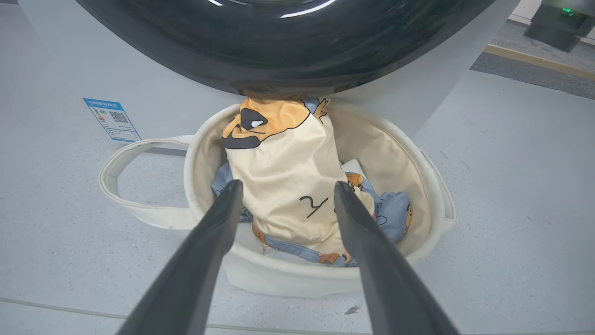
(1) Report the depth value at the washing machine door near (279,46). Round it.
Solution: 10 inches
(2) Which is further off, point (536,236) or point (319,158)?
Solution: Point (536,236)
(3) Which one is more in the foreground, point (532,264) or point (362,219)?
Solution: Point (362,219)
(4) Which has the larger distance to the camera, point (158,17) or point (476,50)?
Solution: Point (476,50)
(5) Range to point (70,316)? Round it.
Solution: 12 inches
